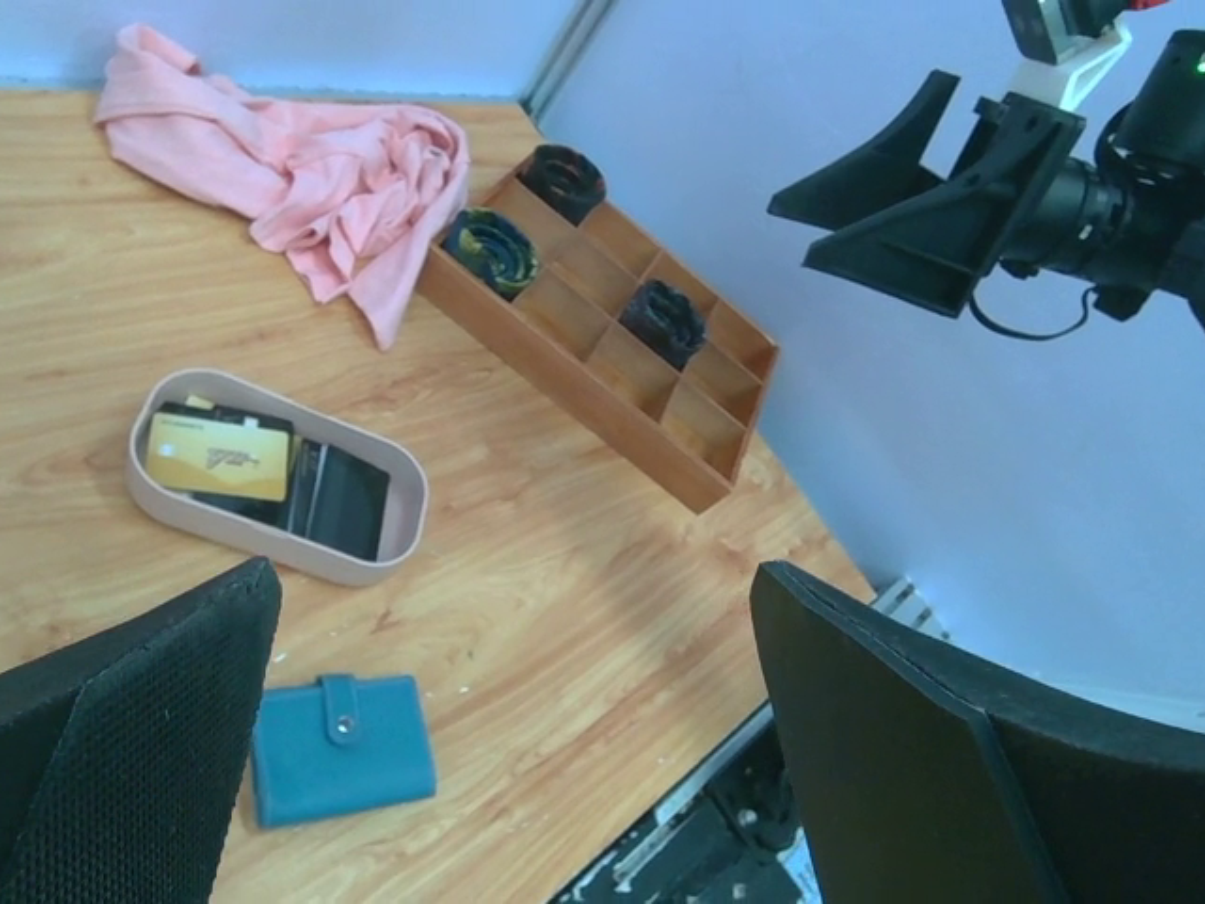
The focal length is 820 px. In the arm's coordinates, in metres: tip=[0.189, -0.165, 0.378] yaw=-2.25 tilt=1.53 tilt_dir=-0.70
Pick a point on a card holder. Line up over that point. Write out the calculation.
Card holder: at (345, 761)
Going straight down, the gripper lands at: (169, 881)
Error right in the picture ≈ 0.077 m
Error up in the picture ≈ 0.067 m
Picture right, in the arm's axes = (cos(yaw), sin(yaw)) = (cos(-2.25), sin(-2.25)) = (-0.628, -0.778)
Picture up, in the arm's axes = (-sin(yaw), cos(yaw)) = (0.778, -0.628)
Move = error right × picture right + error up × picture up = 0.077 × (-0.628, -0.778) + 0.067 × (0.778, -0.628) = (0.004, -0.102) m
Target = tip + move = (0.189, -0.165) + (0.004, -0.102) = (0.193, -0.267) m
Length of the move = √(0.004² + (-0.102)²) = 0.102 m
Already lined up (within 0.02 m)? 0.102 ≥ 0.02, so no
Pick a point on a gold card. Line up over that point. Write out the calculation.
Gold card: at (211, 456)
Going straight down, the gripper lands at: (169, 881)
Error right in the picture ≈ -0.042 m (as if seen from straight overhead; perspective puts the point's pixel right of the landing spot)
Error up in the picture ≈ 0.238 m
Picture right, in the arm's axes = (cos(yaw), sin(yaw)) = (cos(-2.25), sin(-2.25)) = (-0.628, -0.778)
Picture up, in the arm's axes = (-sin(yaw), cos(yaw)) = (0.778, -0.628)
Move = error right × picture right + error up × picture up = -0.042 × (-0.628, -0.778) + 0.238 × (0.778, -0.628) = (0.212, -0.117) m
Target = tip + move = (0.189, -0.165) + (0.212, -0.117) = (0.401, -0.282) m
Length of the move = √(0.212² + (-0.117)²) = 0.242 m
Already lined up (within 0.02 m)? 0.242 ≥ 0.02, so no
